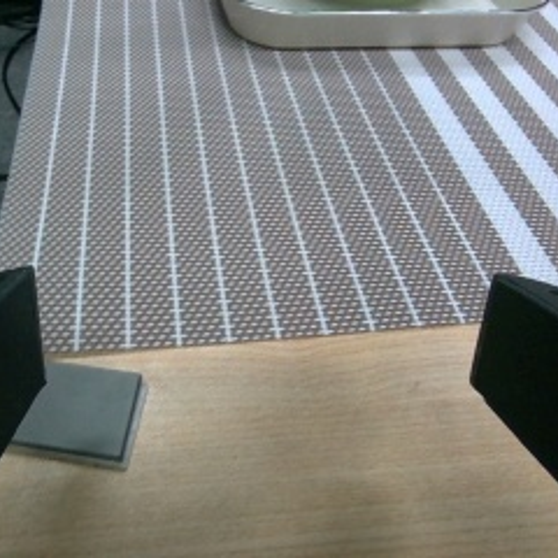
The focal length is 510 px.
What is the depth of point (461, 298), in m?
0.140
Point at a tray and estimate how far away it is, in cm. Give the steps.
Location: (382, 26)
Edge pixels: (231, 24), (517, 24)
Size in pixels = 517 − 231 = 286 px
Actual size ≈ 12.4 cm
Depth = focal length × actual size / size in pixels = 510 × 12.4 / 286 = 22.1 cm
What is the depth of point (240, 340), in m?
0.129
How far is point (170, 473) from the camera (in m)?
0.108
